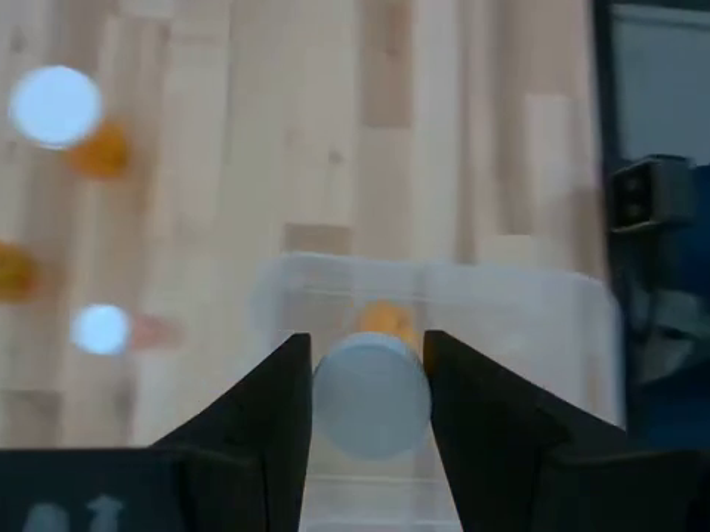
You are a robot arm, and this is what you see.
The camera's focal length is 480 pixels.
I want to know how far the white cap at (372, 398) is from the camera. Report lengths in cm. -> About 9.5 cm.
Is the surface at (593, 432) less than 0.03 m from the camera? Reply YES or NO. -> NO.
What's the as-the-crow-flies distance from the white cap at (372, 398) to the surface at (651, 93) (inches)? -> About 19.3 in.
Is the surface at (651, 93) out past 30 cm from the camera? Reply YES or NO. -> YES.
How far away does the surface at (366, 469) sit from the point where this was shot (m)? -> About 0.306 m.
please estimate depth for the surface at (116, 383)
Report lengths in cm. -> About 29.1 cm.
